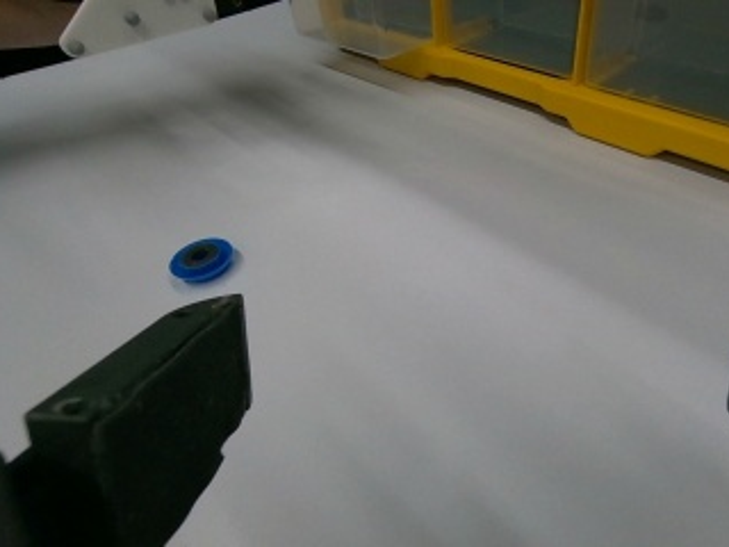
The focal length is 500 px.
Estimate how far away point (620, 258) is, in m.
0.225
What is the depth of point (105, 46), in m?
0.235
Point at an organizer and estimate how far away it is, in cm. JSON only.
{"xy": [725, 83], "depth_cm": 24.8}
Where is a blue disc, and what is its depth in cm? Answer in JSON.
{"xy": [203, 258], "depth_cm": 23.9}
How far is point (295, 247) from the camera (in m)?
0.249
